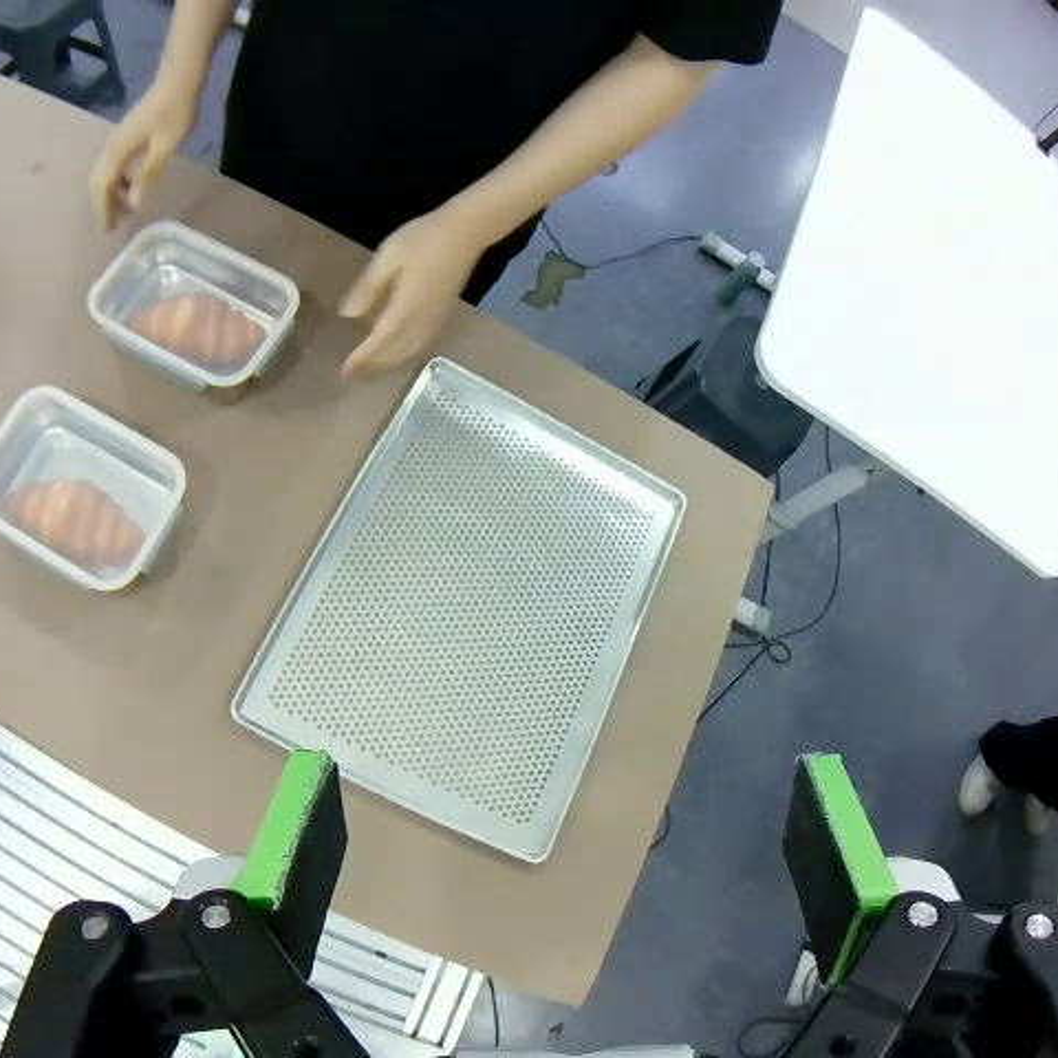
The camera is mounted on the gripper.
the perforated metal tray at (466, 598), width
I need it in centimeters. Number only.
30.8

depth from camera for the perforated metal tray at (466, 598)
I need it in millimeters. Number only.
736

